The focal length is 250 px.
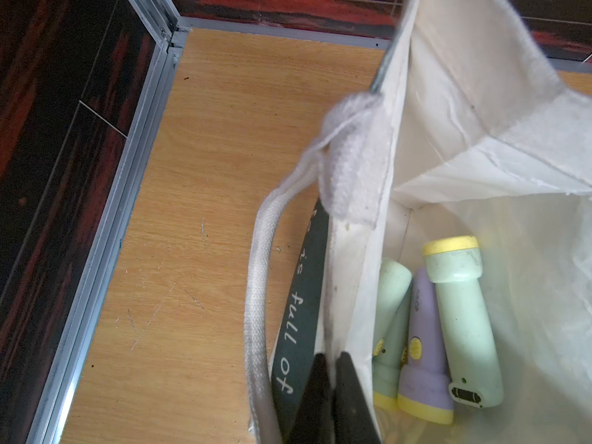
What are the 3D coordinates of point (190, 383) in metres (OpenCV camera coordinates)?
(-0.119, 0.175, 0.302)

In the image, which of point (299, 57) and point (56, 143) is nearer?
point (56, 143)

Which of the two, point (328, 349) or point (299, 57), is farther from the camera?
point (299, 57)

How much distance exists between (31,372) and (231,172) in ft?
1.055

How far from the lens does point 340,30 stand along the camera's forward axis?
399mm

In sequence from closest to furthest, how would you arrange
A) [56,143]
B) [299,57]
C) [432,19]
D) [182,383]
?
[432,19]
[182,383]
[56,143]
[299,57]

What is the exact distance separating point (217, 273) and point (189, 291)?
3.9 centimetres

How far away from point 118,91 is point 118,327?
30.9 centimetres

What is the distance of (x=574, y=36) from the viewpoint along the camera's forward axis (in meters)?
0.319

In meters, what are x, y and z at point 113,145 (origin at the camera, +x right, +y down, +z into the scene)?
(-0.262, -0.104, 0.399)

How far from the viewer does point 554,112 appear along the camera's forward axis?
3.21 inches

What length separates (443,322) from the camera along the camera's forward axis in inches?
7.87

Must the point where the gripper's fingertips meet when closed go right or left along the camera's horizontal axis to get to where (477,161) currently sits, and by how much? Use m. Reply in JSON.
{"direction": "right", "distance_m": 0.082}

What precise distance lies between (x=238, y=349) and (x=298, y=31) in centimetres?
44.2

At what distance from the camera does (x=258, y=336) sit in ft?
0.384

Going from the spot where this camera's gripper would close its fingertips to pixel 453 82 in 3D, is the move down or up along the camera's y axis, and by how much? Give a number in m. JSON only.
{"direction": "up", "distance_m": 0.104}

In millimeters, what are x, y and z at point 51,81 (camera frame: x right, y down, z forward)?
(-276, -150, 321)

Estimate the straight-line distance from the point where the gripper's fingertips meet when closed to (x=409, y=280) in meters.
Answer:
0.163

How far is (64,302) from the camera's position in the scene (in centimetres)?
35.7

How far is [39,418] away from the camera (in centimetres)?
33.6

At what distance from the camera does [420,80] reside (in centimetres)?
10.1

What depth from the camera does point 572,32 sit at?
31.5 centimetres

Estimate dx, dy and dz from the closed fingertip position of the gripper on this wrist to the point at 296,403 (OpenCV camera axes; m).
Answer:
(-0.011, 0.016, 0.004)

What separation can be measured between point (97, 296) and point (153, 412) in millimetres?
159

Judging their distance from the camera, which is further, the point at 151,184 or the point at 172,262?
the point at 151,184

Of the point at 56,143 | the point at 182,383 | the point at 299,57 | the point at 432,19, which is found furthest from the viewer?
the point at 299,57

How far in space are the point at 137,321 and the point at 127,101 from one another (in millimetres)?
303
